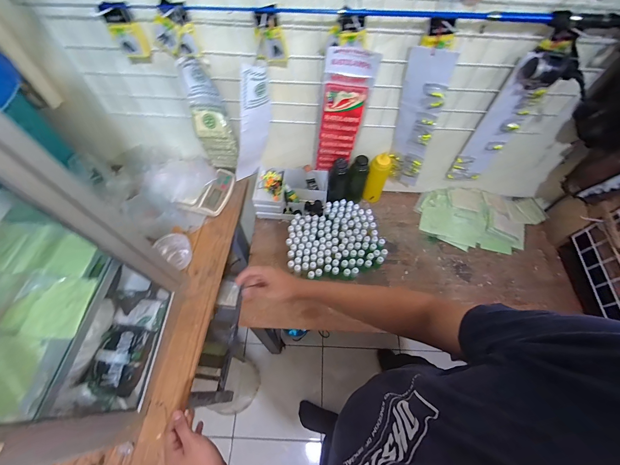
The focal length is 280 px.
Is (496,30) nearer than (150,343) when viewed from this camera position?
Yes

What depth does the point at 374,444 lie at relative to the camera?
32.5 centimetres

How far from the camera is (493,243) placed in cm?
89.7

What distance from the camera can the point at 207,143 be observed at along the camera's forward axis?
2.575 feet

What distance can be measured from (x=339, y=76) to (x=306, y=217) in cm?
40.9

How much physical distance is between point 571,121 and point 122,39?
40.77 inches

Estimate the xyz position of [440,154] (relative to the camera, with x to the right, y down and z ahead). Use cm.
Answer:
(41.1, -24.6, 88.9)

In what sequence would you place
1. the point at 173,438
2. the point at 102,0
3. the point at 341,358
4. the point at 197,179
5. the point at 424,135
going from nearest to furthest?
1. the point at 173,438
2. the point at 102,0
3. the point at 424,135
4. the point at 197,179
5. the point at 341,358

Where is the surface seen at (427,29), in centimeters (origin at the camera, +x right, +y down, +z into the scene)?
(23.2, -40.0, 55.6)

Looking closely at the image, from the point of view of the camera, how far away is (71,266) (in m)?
0.492

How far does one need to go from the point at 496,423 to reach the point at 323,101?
2.240ft

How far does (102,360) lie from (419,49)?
2.933ft

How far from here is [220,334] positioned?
112.1cm

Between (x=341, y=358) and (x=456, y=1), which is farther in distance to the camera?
(x=341, y=358)

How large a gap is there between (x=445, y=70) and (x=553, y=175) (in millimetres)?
545

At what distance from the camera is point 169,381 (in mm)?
641

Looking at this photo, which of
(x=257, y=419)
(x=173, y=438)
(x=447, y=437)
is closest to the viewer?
(x=447, y=437)

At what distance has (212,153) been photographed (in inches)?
32.06

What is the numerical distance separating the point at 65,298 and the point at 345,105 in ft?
2.239

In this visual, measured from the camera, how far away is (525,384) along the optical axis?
222 mm

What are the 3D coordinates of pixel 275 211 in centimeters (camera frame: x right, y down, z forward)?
(-11.0, -6.9, 91.2)

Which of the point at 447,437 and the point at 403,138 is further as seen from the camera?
the point at 403,138

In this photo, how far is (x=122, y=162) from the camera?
0.861 m
